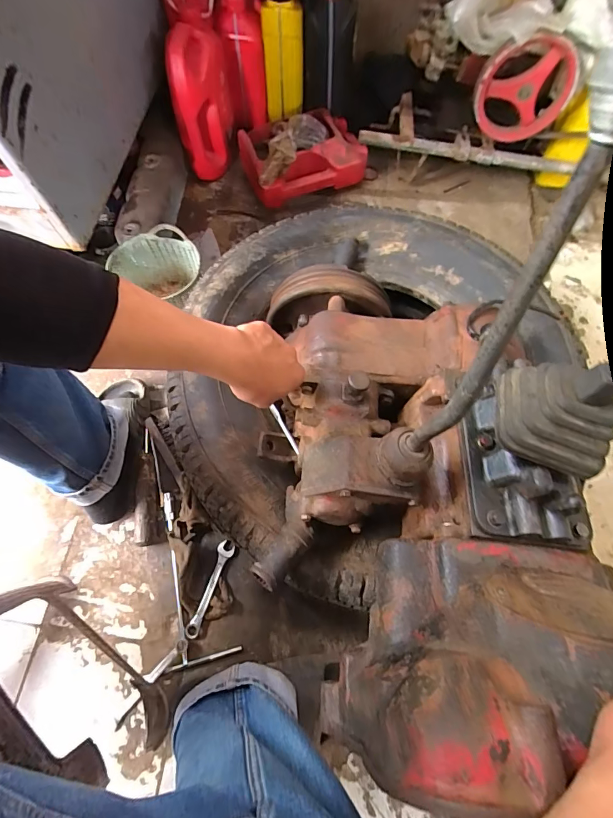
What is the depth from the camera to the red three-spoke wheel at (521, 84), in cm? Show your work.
Edges: (532, 35), (532, 137)
Actual span across the view ≈ 19.4 cm
Span in pixels = 137 - 35 = 102 px
Focal length ≈ 390 px
Depth = focal length × actual span / span in pixels = 390 × 19.4 / 102 = 74.2 cm
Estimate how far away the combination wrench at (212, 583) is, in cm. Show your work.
Edges: (230, 540), (186, 638)
Actual span across the view ≈ 18.8 cm
Span in pixels = √((230 - 186)² + (638 - 540)²) = 107 px
Depth = focal length × actual span / span in pixels = 390 × 18.8 / 107 = 68.5 cm
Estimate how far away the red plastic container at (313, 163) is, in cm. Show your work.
Edges: (246, 178), (365, 146)
Actual span across the view ≈ 30.3 cm
Span in pixels = √((365 - 246)² + (178 - 146)²) = 123 px
Depth = focal length × actual span / span in pixels = 390 × 30.3 / 123 = 96.1 cm
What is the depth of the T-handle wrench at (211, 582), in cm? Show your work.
Edges: (167, 493), (166, 675)
Actual span across the view ≈ 32.4 cm
Span in pixels = √((167 - 166)² + (675 - 493)²) = 182 px
Depth = focal length × actual span / span in pixels = 390 × 32.4 / 182 = 69.4 cm
